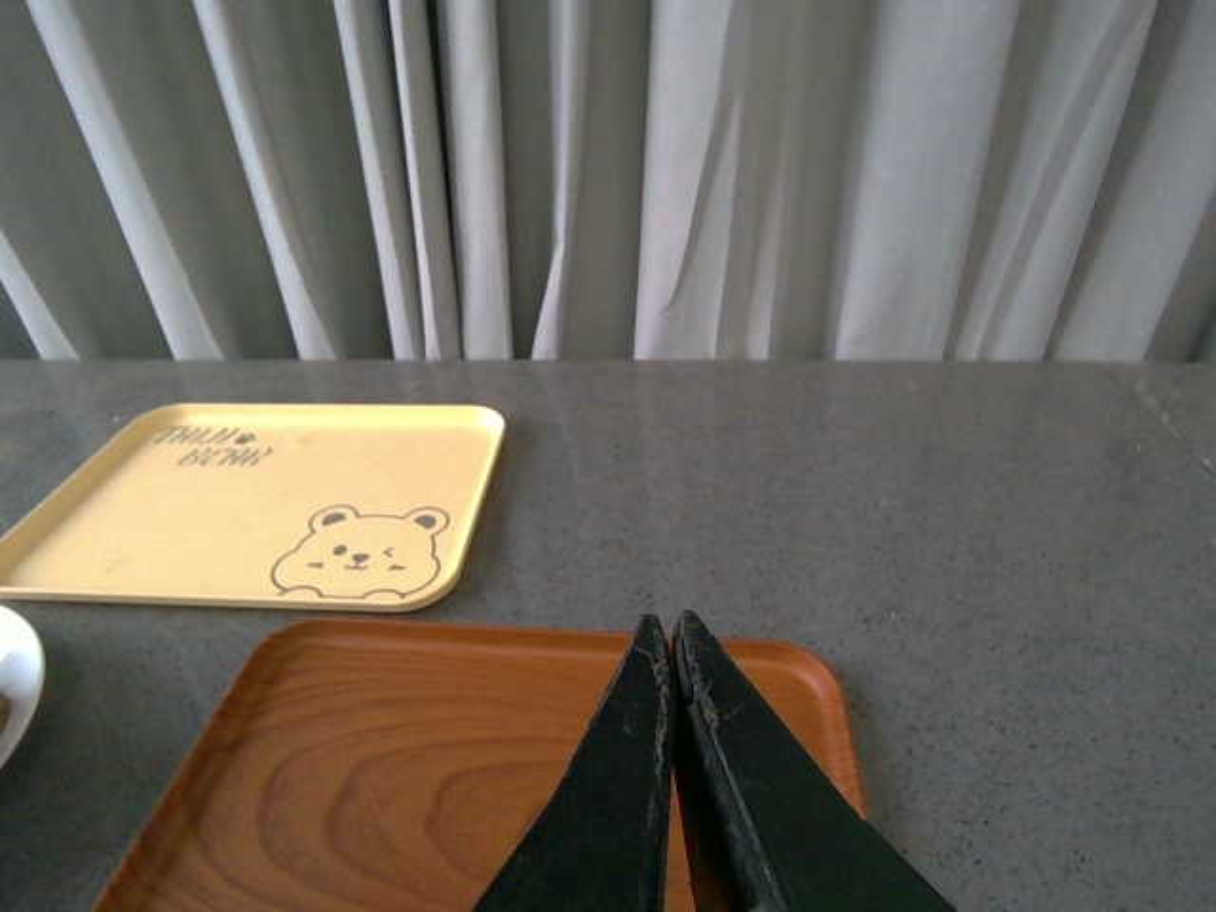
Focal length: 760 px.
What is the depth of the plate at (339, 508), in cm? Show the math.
True size ≈ 31.0 cm
Edges: (37, 508), (479, 508)
Size in the image = 479 - 37 = 442 px
Depth = focal length * true size / size in the image = 760 * 31.0 / 442 = 53.3 cm
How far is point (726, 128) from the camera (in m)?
0.567
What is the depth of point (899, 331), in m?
0.668
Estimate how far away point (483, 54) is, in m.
0.560
